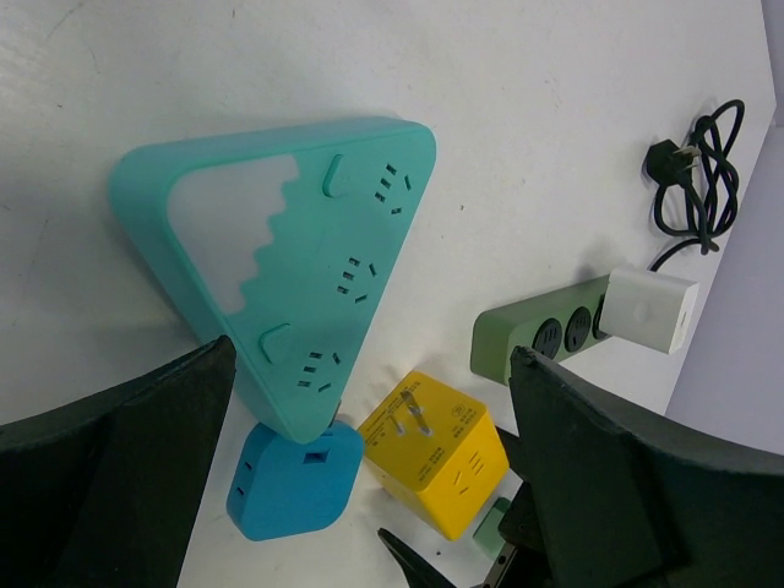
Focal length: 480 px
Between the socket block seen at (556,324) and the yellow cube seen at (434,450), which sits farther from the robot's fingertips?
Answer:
socket block
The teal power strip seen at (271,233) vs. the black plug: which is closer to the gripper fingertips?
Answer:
teal power strip
